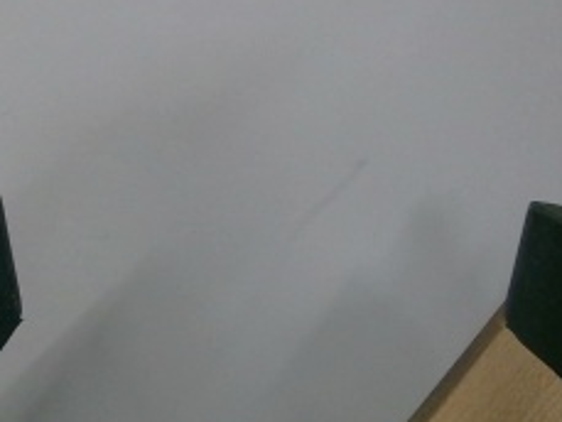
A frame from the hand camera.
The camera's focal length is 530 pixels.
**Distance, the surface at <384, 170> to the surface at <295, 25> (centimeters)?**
A straight line from the surface at <384, 170> to the surface at <295, 25> would be 5cm long.

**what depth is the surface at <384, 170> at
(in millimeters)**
The range from the camera to the surface at <384, 170> is 136mm.

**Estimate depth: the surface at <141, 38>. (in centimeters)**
The camera is separated from the surface at <141, 38> by 15cm.

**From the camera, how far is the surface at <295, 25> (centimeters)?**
The camera is separated from the surface at <295, 25> by 16cm.

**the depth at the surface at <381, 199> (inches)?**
The surface at <381, 199> is at a depth of 5in.

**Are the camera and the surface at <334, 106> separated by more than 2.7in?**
Yes.

